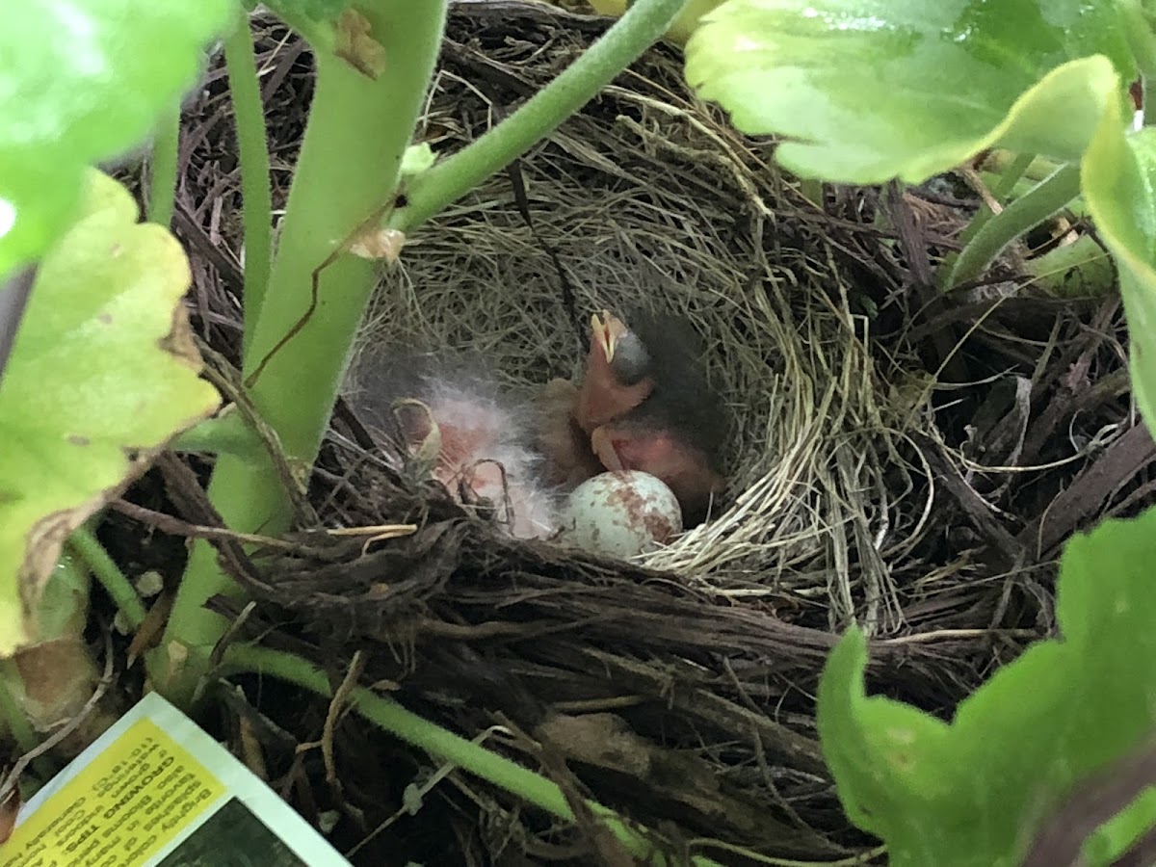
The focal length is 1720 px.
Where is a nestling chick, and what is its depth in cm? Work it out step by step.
Pixel: (643, 411)
Opposite edges: (600, 317), (697, 522)
Size in the image = sqrt((697 - 600)**2 + (522 - 317)**2) = 227 px
Actual size ~ 4.0 cm
Distance = focal length * actual size / size in the image = 1720 * 4.0 / 227 = 30.3 cm
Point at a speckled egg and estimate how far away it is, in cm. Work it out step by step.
Pixel: (620, 514)
Opposite edges: (561, 521), (680, 509)
Size in the image = sqrt((680 - 561)**2 + (521 - 509)**2) = 120 px
Actual size ~ 1.8 cm
Distance = focal length * actual size / size in the image = 1720 * 1.8 / 120 = 25.8 cm
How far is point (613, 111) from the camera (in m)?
0.281
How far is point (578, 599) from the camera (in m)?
0.211
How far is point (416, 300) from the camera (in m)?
0.300
